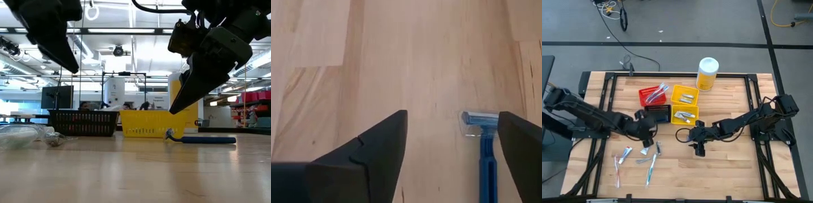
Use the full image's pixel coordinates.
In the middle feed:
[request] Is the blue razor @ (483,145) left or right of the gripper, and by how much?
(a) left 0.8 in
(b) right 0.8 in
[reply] (b) right 0.8 in
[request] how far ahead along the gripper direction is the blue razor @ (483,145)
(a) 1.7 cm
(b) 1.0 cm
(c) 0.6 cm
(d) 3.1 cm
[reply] (d) 3.1 cm
